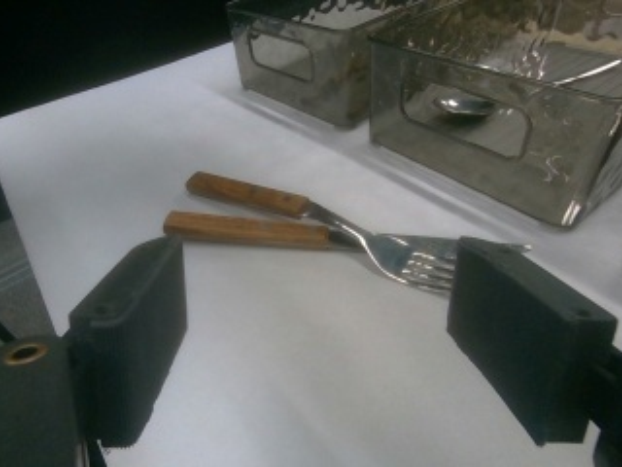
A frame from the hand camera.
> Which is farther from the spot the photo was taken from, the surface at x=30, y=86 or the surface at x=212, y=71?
surface at x=30, y=86
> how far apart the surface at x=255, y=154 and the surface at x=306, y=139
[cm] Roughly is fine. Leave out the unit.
4
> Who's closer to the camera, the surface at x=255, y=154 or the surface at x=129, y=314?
surface at x=129, y=314
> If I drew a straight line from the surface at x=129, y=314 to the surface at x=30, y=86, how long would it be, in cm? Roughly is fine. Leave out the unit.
132
